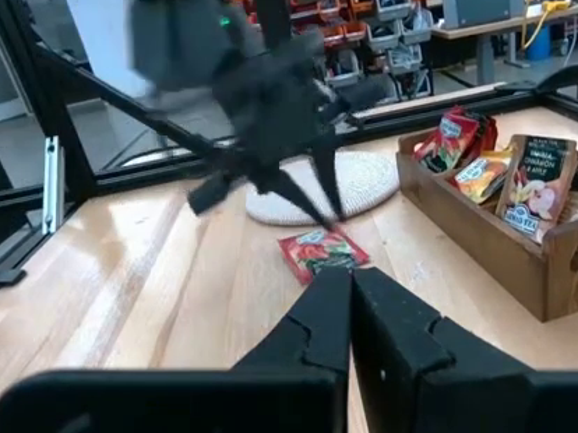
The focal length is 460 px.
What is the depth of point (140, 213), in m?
0.613
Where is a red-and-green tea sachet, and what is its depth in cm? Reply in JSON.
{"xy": [323, 252], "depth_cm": 42.1}
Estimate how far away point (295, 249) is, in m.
0.428
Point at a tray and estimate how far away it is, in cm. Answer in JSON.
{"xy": [522, 260], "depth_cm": 30.4}
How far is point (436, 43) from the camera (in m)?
2.136
